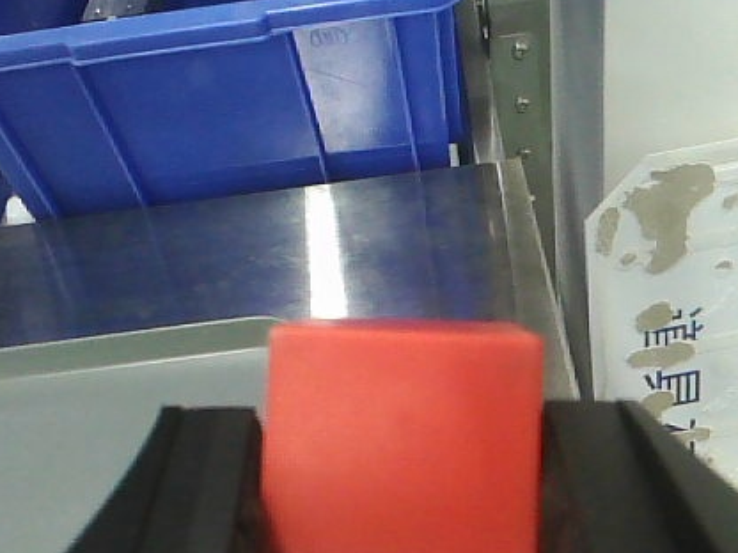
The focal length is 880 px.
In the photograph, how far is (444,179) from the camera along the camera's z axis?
1.889ft

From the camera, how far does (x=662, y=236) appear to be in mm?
867

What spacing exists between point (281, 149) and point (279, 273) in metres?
0.101

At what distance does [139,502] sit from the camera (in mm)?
98

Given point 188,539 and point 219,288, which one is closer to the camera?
point 188,539

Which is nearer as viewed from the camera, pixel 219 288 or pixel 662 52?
pixel 219 288

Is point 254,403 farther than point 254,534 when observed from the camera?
Yes

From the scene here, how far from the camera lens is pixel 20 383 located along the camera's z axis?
1.600ft

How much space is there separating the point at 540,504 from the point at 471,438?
11 millimetres

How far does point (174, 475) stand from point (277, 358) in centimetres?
2.0

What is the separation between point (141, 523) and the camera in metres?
0.095

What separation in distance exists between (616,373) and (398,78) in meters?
0.552

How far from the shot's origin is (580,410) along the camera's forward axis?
115mm

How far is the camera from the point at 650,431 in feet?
0.353

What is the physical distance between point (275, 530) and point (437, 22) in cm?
45.1

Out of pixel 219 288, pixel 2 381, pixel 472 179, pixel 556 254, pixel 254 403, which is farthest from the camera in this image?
pixel 556 254

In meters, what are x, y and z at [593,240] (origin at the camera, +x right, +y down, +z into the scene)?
(0.223, -0.036, 0.867)

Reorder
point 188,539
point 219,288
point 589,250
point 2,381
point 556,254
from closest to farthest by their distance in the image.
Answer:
point 188,539 < point 2,381 < point 219,288 < point 589,250 < point 556,254

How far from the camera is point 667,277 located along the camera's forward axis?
0.896 metres

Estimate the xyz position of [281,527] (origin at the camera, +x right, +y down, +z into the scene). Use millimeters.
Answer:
(-11, 30, 108)

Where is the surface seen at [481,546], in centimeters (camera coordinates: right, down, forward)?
(1.4, 3.3, 10.8)

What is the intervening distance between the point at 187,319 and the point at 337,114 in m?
0.163

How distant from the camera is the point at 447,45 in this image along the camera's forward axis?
0.546 meters
